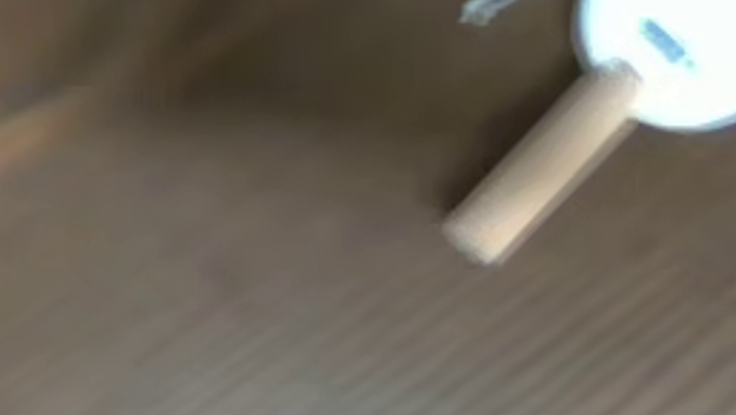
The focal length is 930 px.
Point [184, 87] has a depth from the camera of 24.2 cm.
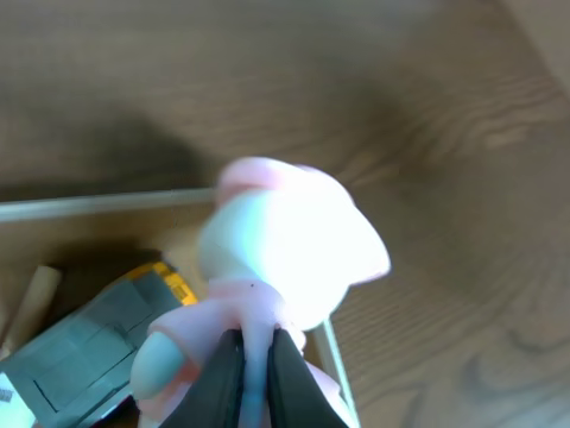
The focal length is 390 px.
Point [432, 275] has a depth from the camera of 37.3 cm.
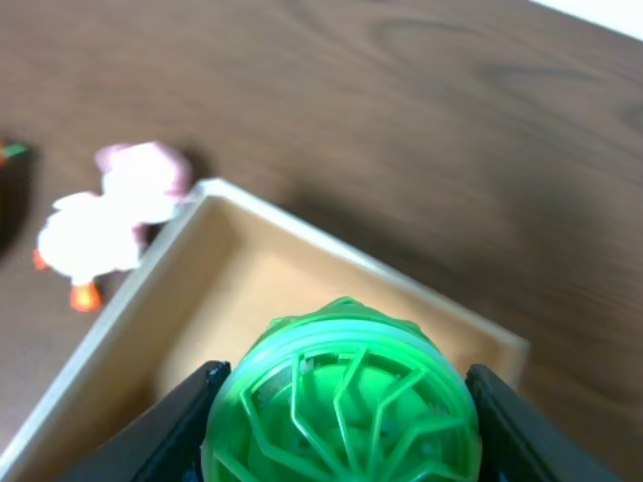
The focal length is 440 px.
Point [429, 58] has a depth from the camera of 39.0 cm.
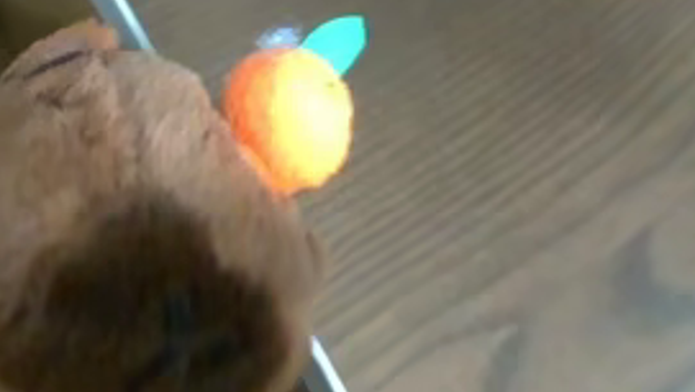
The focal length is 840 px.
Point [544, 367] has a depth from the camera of 30.9 cm.
